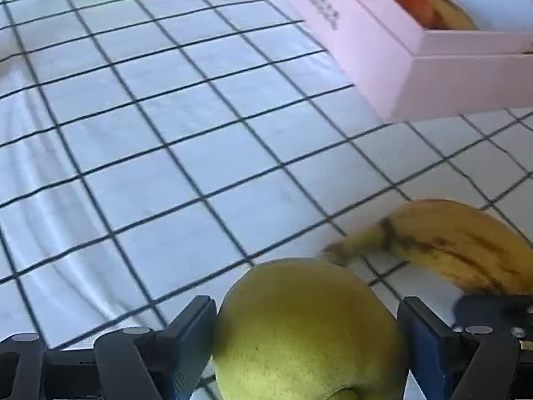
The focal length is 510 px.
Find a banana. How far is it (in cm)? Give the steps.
Pixel: (446, 237)
Opposite edges: (443, 276), (459, 202)
Size in the image = √((459 - 443)² + (276 - 202)²) = 76 px
True size ≈ 3.5 cm
Depth = focal length · true size / size in the image = 510 · 3.5 / 76 = 23.5 cm
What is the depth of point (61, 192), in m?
0.218
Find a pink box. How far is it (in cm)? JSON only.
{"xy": [529, 51], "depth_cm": 30.8}
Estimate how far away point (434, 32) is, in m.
0.260
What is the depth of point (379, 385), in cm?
11.1
